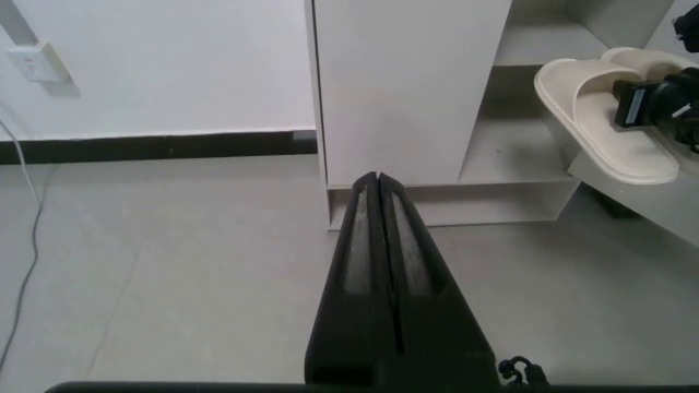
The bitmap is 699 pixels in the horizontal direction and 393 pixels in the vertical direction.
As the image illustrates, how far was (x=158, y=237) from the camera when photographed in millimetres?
694

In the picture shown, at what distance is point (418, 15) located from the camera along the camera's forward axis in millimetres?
401

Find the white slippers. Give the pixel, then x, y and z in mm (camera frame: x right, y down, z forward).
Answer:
(595, 109), at (255, -93, 359)

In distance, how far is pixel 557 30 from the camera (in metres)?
0.571

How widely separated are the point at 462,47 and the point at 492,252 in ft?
1.339

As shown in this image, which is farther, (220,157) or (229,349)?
(220,157)

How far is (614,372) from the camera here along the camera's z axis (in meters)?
0.557

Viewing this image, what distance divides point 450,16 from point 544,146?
0.383m

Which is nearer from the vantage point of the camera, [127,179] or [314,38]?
[314,38]

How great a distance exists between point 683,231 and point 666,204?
48mm

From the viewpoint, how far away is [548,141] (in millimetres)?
675

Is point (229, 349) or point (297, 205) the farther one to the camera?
point (297, 205)

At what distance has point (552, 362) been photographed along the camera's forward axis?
0.566 meters

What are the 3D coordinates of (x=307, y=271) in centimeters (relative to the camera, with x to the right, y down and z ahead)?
(-7.3, 12.9, 64.9)

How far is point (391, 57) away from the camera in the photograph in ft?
1.428

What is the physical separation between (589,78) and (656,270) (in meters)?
0.520

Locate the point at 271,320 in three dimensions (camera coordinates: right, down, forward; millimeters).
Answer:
(-127, 201, 593)

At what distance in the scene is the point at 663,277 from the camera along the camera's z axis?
0.651 metres
